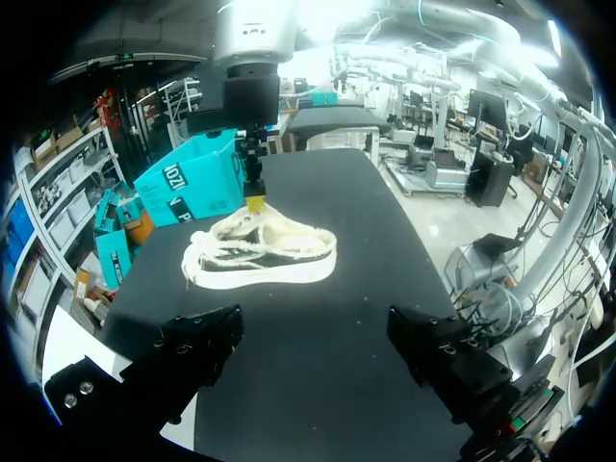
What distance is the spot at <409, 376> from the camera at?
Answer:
It's 18.4 cm away.
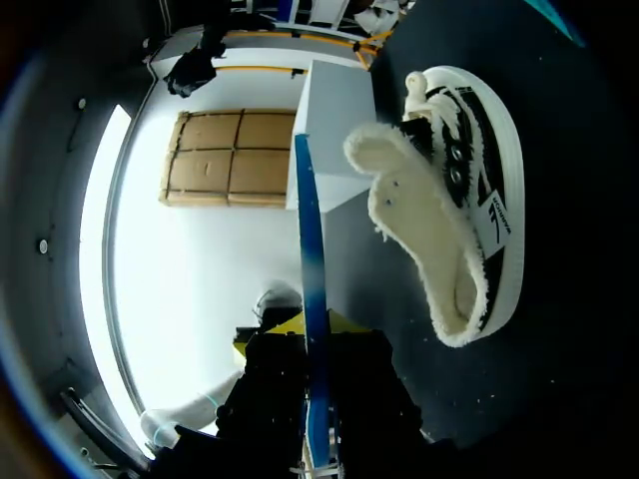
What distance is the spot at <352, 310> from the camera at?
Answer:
It's 45.4 cm away.
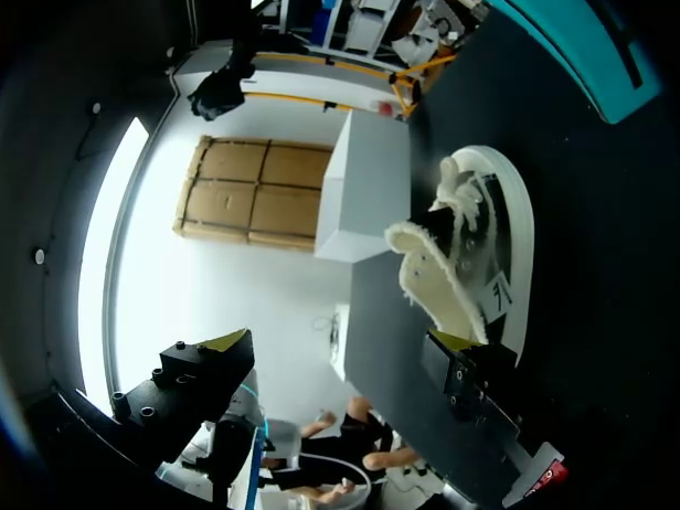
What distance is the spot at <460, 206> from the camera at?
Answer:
It's 17.3 cm away.
